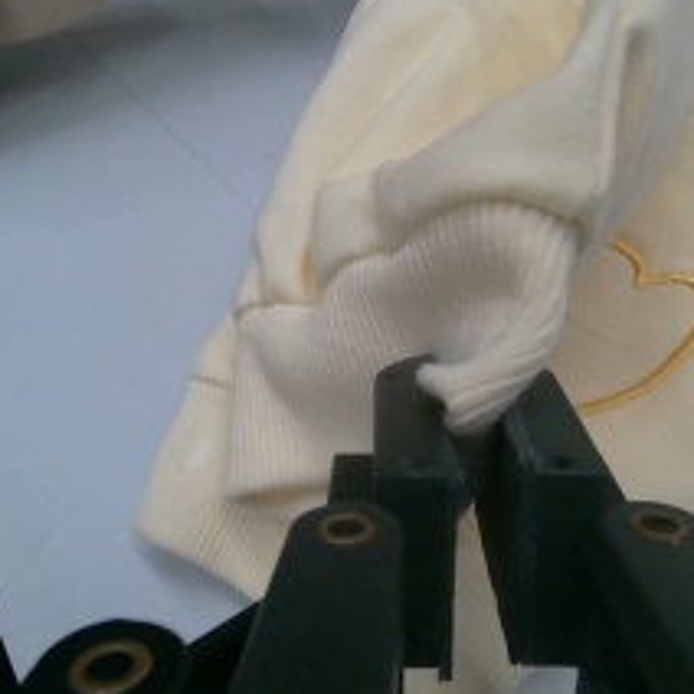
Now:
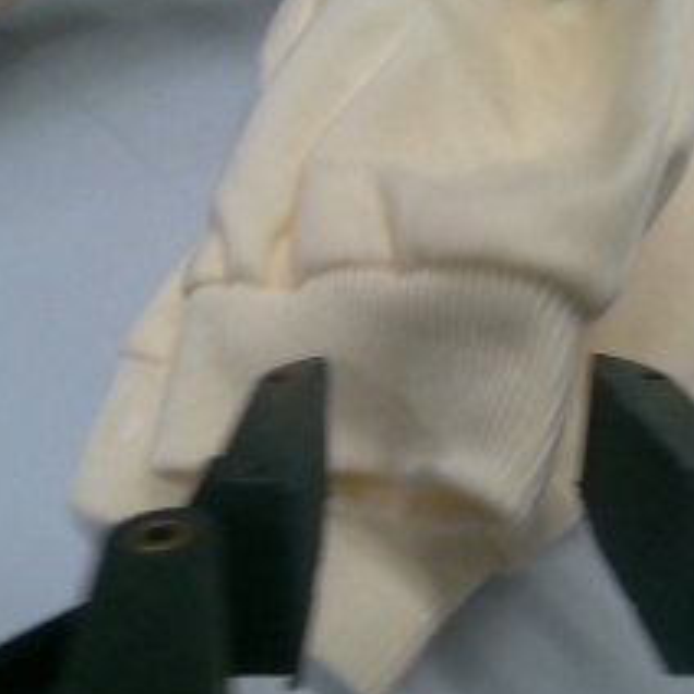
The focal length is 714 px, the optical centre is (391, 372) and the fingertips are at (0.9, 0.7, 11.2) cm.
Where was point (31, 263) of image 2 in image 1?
[95, 270]
